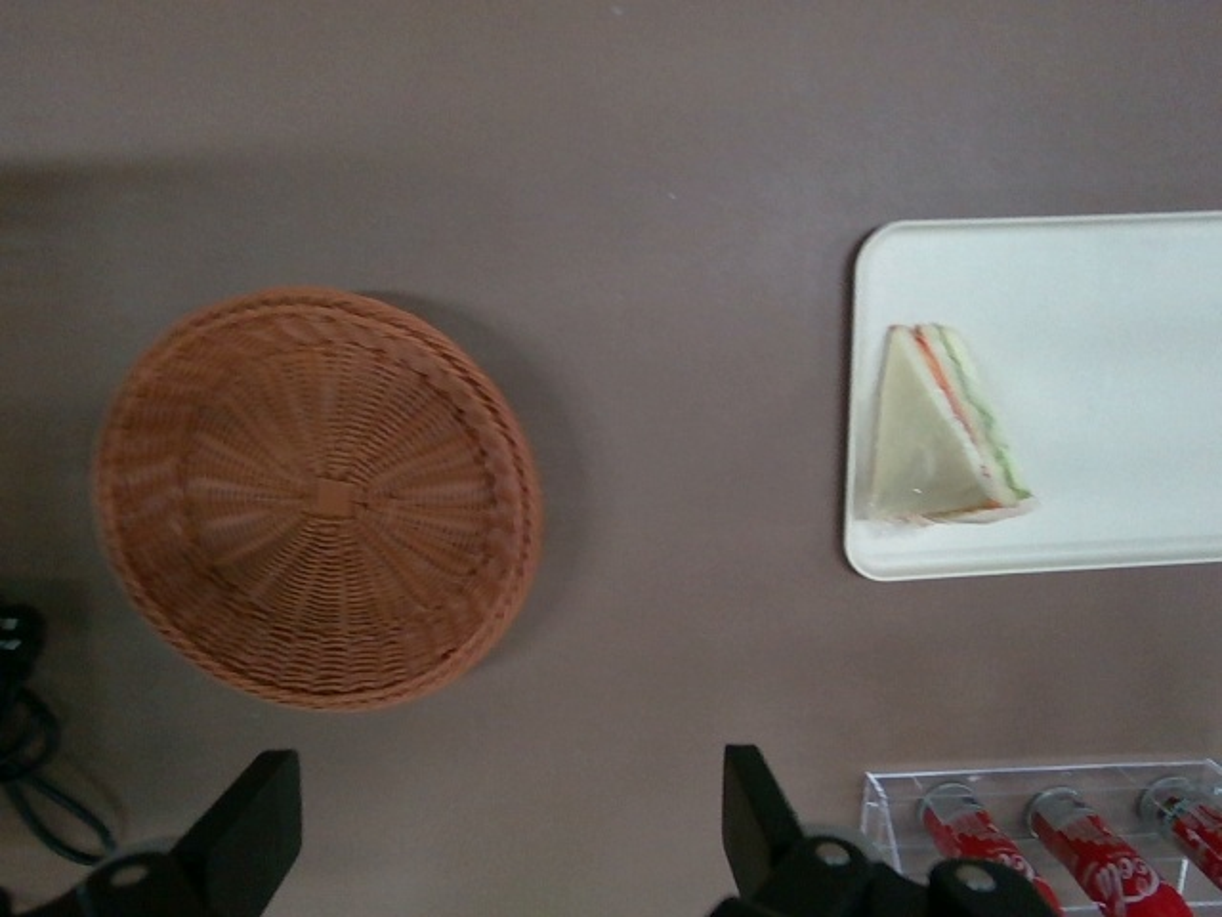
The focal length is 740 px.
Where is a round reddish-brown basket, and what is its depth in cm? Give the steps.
Location: (316, 486)
Edge pixels: (161, 341), (478, 659)
Span in pixels = √((478 − 161)² + (659 − 341)²) = 449 px
True span ≈ 28.9 cm
Depth = focal length × true span / span in pixels = 740 × 28.9 / 449 = 47.6 cm
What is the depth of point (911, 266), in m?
0.53
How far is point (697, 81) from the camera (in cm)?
49.1
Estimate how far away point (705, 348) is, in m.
0.53
